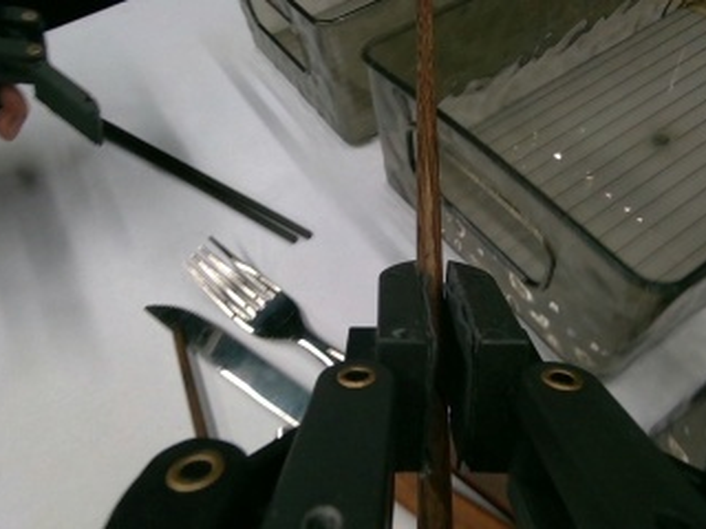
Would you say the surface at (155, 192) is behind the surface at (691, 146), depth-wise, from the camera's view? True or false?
True.

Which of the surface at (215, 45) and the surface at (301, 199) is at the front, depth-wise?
surface at (301, 199)

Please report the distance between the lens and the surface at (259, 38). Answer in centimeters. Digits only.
33.2

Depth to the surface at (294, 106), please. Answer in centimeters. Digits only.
31.2

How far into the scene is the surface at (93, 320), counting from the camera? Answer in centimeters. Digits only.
24.4

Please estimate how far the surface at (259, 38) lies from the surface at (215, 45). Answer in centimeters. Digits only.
5.9

